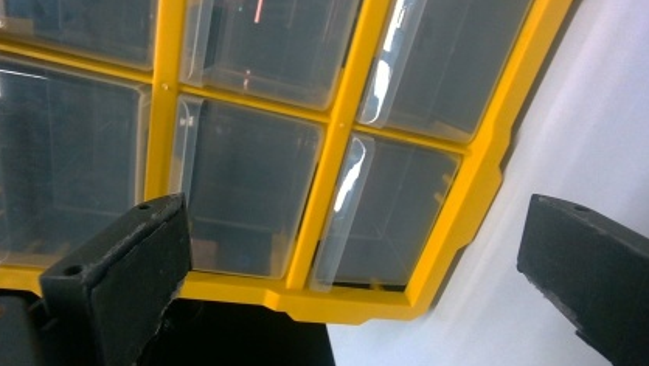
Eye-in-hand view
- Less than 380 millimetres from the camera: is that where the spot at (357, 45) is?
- yes
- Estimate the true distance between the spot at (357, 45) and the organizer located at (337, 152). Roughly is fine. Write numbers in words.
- sixty millimetres
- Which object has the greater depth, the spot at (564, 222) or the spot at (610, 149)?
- the spot at (610, 149)
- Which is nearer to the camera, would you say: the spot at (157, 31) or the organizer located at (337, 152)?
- the spot at (157, 31)
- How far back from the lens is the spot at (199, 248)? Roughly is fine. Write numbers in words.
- two hundred seventeen millimetres
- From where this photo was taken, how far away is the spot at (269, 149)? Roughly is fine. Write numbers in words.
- one hundred ninety-nine millimetres
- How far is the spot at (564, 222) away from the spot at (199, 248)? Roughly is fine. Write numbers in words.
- two hundred millimetres
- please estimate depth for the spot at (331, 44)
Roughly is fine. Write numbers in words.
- one hundred eighty-one millimetres
